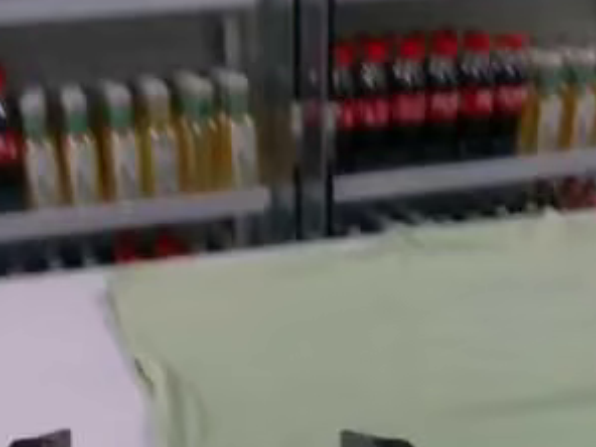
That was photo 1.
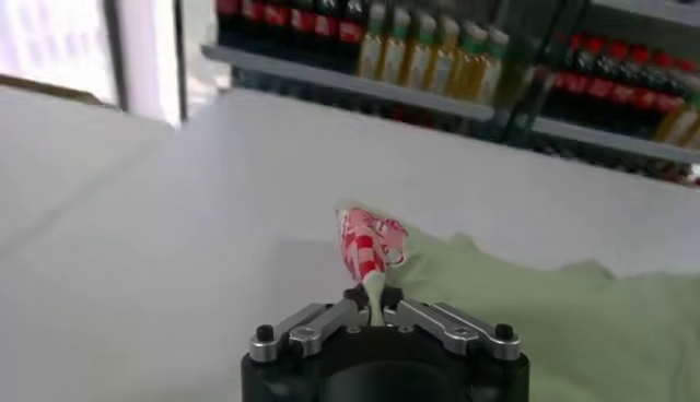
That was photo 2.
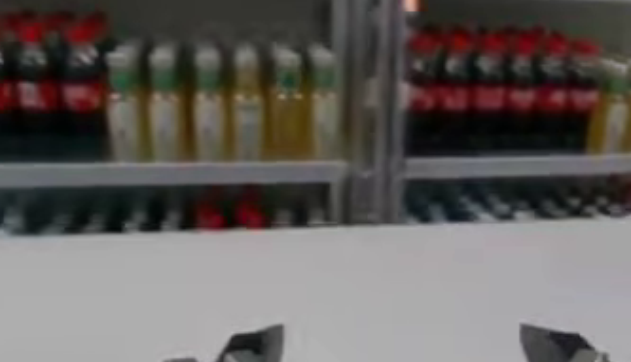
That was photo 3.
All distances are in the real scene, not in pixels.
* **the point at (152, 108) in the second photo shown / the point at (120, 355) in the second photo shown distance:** 195 cm
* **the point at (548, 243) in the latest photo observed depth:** 63 cm
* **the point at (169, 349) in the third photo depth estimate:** 44 cm
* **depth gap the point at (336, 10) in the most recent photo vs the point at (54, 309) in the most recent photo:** 96 cm
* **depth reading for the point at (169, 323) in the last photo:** 48 cm
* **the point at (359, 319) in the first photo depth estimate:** 54 cm
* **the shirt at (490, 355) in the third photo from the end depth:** 49 cm
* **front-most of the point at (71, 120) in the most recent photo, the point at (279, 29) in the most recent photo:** the point at (71, 120) in the most recent photo
